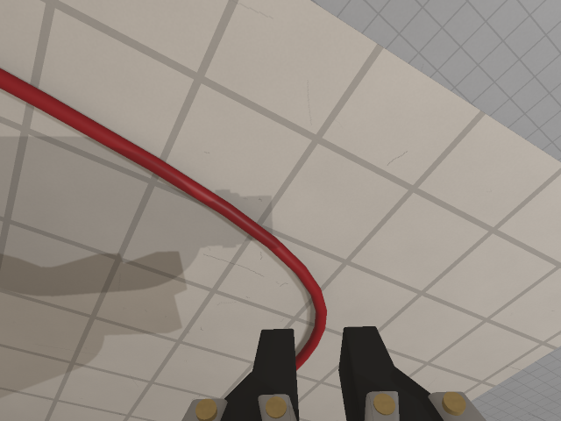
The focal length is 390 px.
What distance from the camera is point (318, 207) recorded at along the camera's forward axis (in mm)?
158

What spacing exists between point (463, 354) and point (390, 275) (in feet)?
0.278

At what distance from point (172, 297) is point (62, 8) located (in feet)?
0.411

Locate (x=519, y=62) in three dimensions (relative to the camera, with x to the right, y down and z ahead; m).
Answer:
(0.077, -0.048, 0.127)

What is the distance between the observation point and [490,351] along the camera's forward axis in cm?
22.4

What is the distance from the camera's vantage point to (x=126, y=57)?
120mm

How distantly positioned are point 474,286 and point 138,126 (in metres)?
0.166

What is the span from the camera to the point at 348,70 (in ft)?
0.412

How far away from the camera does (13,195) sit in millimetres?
149

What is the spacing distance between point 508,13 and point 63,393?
0.936 ft

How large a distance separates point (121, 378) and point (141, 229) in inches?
4.59

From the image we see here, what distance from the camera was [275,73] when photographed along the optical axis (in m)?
0.125

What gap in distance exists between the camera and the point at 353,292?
0.190 meters

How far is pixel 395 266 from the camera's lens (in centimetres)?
18.0

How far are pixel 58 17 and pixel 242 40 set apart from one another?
53mm

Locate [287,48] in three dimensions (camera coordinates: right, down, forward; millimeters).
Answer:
(2, -50, 121)

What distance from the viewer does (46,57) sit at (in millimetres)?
120

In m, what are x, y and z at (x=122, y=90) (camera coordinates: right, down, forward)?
(-0.051, -0.039, 0.127)
